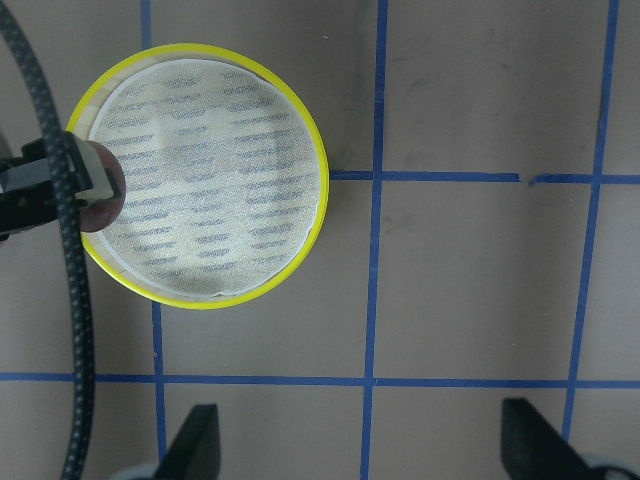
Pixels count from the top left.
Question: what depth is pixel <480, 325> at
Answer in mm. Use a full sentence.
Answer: Relative to the camera, pixel <480, 325> sits at a depth of 529 mm.

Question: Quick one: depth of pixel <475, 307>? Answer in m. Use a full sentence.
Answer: Pixel <475, 307> appears at a camera distance of 0.526 m.

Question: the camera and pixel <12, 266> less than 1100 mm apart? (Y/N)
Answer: Y

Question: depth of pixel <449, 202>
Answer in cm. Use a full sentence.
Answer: The range from the camera to pixel <449, 202> is 50.5 cm.

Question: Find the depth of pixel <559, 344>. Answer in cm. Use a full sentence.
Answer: Relative to the camera, pixel <559, 344> sits at a depth of 53.4 cm.

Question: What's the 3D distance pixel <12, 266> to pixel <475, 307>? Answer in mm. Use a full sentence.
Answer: Between pixel <12, 266> and pixel <475, 307>, the distance is 525 mm.

